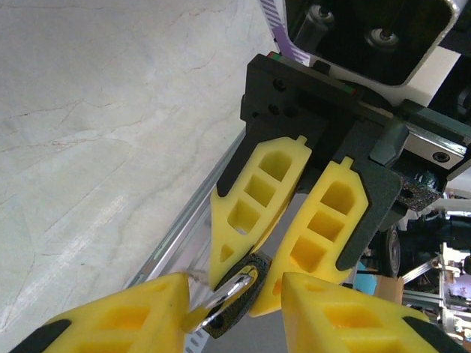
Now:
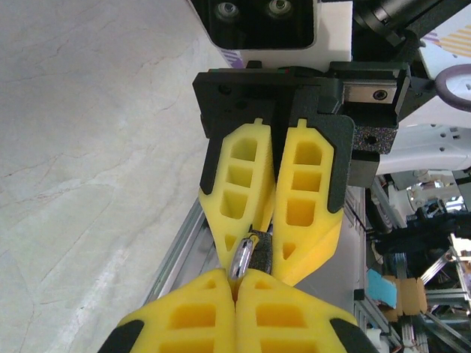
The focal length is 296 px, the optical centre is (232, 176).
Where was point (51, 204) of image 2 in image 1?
[64, 153]
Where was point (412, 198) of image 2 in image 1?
hidden
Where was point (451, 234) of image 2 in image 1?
[444, 243]
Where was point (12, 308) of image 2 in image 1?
[13, 254]
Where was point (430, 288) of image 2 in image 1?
[409, 288]
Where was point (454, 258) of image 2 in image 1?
[439, 265]
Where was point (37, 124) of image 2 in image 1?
[61, 63]
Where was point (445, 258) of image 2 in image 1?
[430, 264]
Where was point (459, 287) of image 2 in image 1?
[436, 293]
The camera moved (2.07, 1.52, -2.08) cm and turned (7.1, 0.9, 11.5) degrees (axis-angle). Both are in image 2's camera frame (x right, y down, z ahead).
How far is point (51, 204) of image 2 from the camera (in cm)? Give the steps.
Same point in image 1: (64, 153)
Lens distortion: small
Corrected for the turn = (64, 153) rotated by (-7.1, -0.9, -11.5) degrees = (59, 224)
Disparity in y = 224 - 204 = 20 px
Pixels from centre = 224 - 176 = 48 px
Depth = (focal length * move down - pixels from centre * move ahead) / disparity = (296 * 1.52 - 48 * (-2.08)) / 20 = (449.92 - (-99.84)) / 20 = 549.76 / 20 = 27.5 cm
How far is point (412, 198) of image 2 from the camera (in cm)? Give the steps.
Same point in image 1: hidden, so can't triangulate
Depth ≈ 118.7 cm
